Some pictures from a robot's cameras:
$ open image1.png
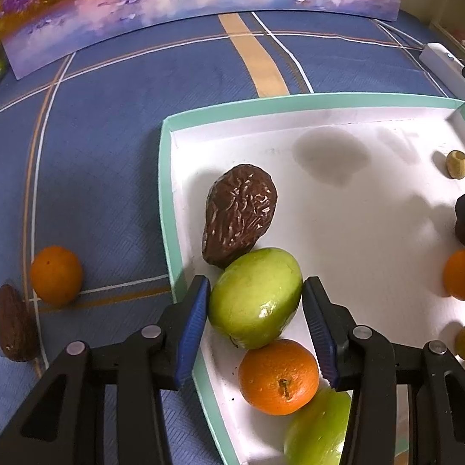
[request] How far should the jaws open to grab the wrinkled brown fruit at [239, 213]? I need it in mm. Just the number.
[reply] 34
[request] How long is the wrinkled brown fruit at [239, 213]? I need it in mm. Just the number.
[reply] 56
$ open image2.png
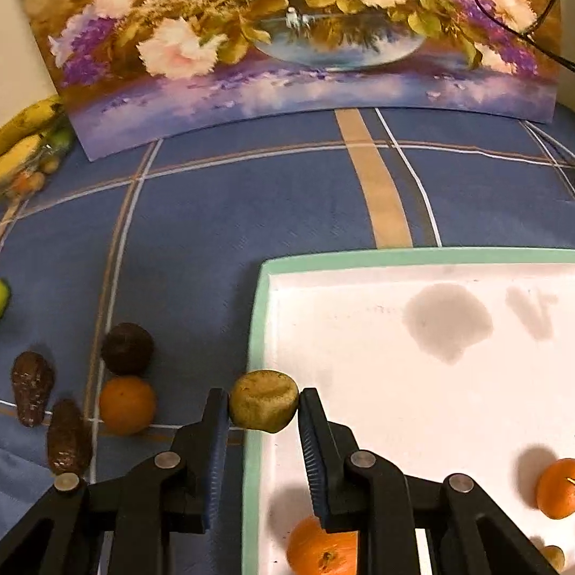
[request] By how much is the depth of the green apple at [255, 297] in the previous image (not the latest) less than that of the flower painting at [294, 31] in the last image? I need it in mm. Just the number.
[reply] 124
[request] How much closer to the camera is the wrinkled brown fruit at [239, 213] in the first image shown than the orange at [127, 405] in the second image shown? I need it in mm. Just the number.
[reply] 40
